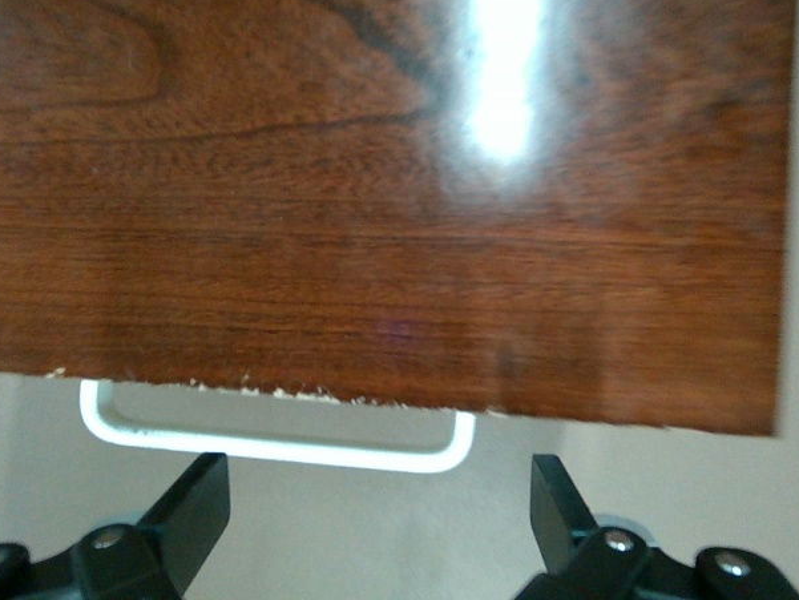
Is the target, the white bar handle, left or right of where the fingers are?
left
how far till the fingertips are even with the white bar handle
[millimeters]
52 millimeters
